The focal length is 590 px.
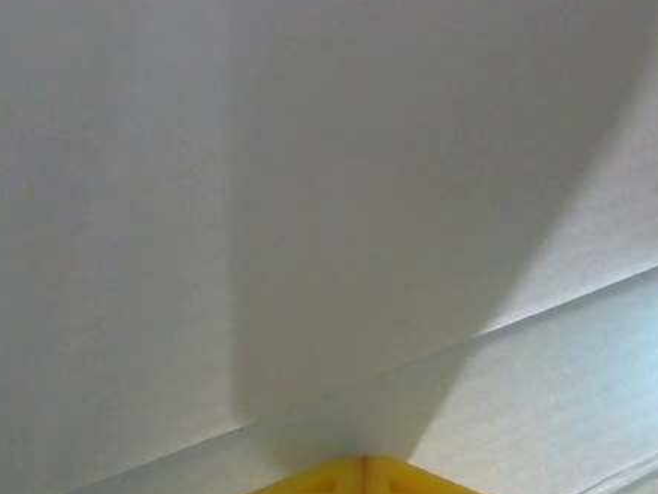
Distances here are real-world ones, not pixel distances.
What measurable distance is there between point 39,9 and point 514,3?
0.067 metres

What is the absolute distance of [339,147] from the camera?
0.086 metres

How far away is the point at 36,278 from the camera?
78 mm

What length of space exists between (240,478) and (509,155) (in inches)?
2.61

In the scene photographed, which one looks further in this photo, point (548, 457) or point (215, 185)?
point (548, 457)

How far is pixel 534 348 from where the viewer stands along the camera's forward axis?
0.101 metres

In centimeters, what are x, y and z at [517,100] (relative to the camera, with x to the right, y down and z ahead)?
(3.0, -2.3, 9.3)

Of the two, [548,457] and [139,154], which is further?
[548,457]

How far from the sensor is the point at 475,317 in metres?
0.097

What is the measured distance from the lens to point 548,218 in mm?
98

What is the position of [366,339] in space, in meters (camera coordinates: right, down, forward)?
(0.006, 0.015, 0.092)

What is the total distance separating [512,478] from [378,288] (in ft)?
0.149

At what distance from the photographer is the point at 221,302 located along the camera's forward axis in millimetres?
85

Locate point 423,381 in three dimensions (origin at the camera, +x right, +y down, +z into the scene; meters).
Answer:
(0.016, 0.022, 0.096)

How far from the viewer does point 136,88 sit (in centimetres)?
7.8

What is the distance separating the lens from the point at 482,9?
9.0 cm

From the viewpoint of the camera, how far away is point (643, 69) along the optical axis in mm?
99

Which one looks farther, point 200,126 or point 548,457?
point 548,457

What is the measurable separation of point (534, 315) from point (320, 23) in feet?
0.194

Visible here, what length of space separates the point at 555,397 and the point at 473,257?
3.2 cm
